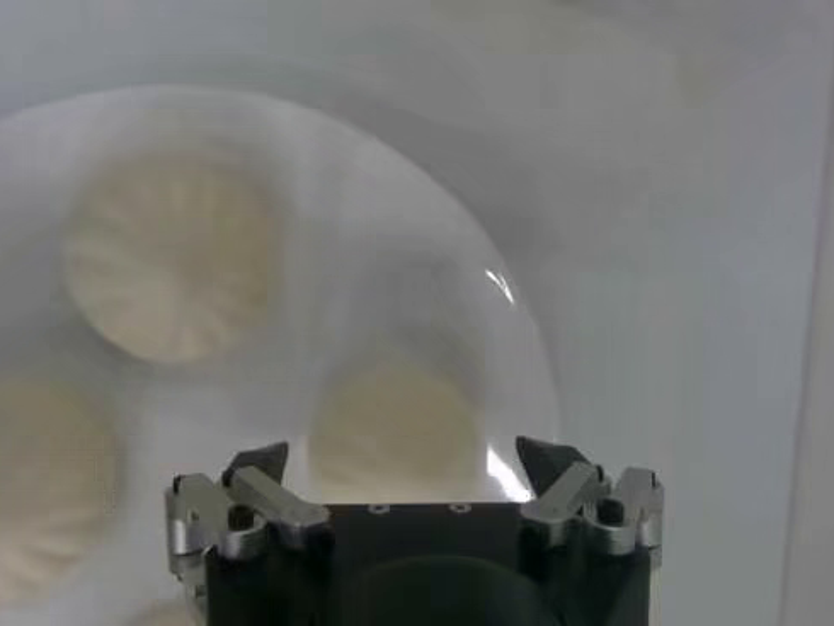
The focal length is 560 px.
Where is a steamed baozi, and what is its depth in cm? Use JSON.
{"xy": [179, 256], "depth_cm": 22.9}
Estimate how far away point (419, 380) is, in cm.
26.3
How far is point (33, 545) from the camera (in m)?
0.215
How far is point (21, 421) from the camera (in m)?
0.212
